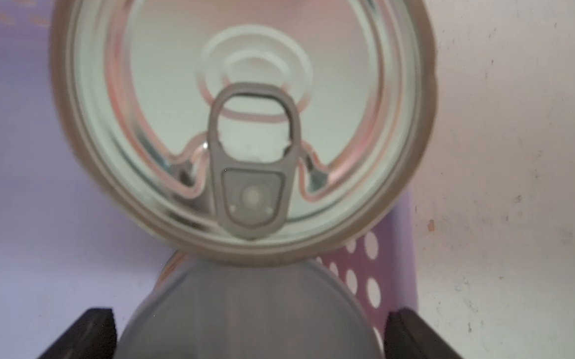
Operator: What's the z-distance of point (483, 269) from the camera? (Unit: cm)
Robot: ~21.8cm
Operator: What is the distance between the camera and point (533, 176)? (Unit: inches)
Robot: ~9.2in
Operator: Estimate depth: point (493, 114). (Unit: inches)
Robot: ~9.0in
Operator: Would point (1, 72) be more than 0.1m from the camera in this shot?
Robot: yes
